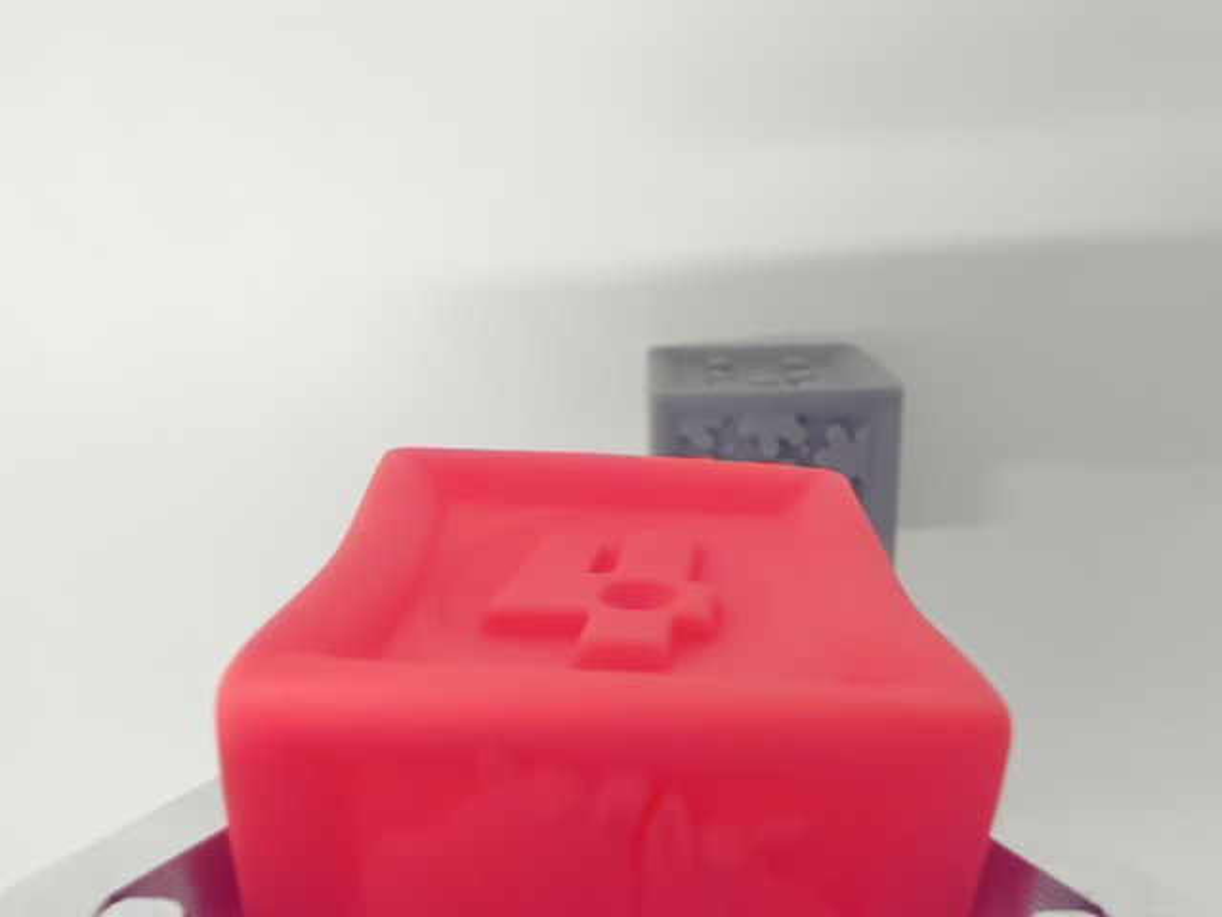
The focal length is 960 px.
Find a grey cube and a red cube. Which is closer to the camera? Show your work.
Grey cube: at (821, 405), depth ≈ 20.9 cm
Red cube: at (451, 774), depth ≈ 7.0 cm
Comparison: 7.0 < 20.9
Closer to the camera: red cube
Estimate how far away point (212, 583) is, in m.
0.276
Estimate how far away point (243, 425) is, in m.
0.263
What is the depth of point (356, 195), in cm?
24.6
